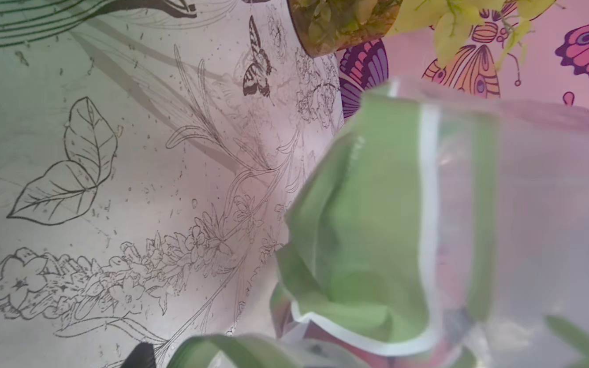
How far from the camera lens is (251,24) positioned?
31.2cm

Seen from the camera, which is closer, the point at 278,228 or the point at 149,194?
the point at 149,194

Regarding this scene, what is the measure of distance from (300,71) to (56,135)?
1.190ft

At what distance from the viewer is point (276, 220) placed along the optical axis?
321 mm

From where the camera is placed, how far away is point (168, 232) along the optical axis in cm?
17.6

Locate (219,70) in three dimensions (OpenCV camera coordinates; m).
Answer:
(-0.065, -0.091, 0.249)

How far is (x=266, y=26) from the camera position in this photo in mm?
346

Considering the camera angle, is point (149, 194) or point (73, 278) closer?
point (73, 278)

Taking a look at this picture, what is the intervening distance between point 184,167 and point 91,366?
12.0 centimetres

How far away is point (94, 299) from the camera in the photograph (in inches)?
5.01

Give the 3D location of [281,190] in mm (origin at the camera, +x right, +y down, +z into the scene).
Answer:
(-18, 7, 340)

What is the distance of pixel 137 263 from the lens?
0.153 meters

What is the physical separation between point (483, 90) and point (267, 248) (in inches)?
20.07

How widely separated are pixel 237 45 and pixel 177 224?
0.587 ft

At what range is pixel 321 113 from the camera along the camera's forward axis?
1.663ft

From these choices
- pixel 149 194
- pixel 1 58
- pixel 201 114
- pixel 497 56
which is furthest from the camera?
pixel 497 56

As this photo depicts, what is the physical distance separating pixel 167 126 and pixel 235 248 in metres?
0.110

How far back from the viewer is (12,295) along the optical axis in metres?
0.097

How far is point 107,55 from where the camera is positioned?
0.488 ft

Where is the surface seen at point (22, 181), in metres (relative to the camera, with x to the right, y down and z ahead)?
(-0.114, -0.001, 0.104)

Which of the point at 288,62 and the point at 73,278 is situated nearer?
the point at 73,278

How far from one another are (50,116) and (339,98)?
22.35 inches

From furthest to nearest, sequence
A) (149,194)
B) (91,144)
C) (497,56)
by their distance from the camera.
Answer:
(497,56) > (149,194) > (91,144)
